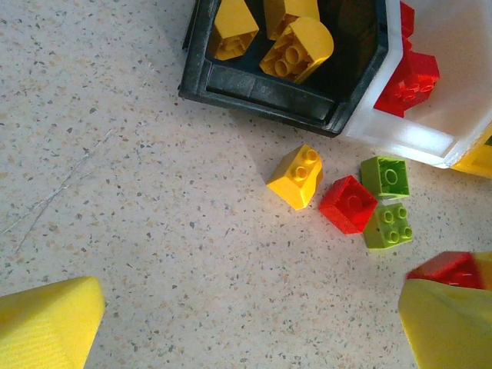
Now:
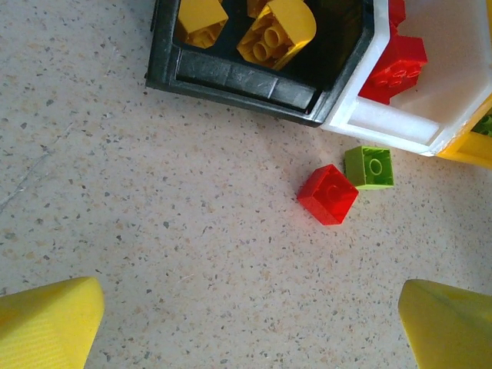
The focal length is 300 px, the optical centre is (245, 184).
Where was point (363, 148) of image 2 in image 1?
[378, 159]
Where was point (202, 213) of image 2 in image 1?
[225, 215]
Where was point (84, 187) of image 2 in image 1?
[119, 187]
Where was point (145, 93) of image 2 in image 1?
[176, 104]
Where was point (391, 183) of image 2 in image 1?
[407, 193]
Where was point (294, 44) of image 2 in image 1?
[313, 61]
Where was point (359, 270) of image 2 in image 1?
[376, 278]
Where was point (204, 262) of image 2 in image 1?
[227, 262]
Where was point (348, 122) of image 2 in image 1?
[364, 133]
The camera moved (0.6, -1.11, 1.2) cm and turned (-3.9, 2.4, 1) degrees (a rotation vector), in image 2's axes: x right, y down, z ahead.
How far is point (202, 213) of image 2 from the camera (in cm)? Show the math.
Same point in image 1: (225, 215)
Lens distortion: small
Corrected for the turn = (225, 215) rotated by (3.9, -2.4, -1) degrees = (213, 195)
Shift in y = 195 - 213 = -18 px
Pixels from centre = 195 - 184 = 11 px
Depth = (focal length * move down - pixels from centre * move ahead) / shift = (300 * (-1.11) - 11 * 1.2) / (-18) = (-333 - 13.2) / (-18) = -346.2 / (-18) = 19.2 cm
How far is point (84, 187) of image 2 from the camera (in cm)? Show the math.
Same point in image 1: (119, 187)
Lens distortion: small
Corrected for the turn = (119, 187) rotated by (3.9, -2.4, -1) degrees = (104, 169)
Shift in x = 104 - 84 = 20 px
Pixels from centre = 104 - 245 = -141 px
Depth = (focal length * move right - pixels from centre * move ahead) / shift = (300 * 0.6 - (-141) * 1.2) / 20 = (180 - (-169.2)) / 20 = 349.2 / 20 = 17.5 cm
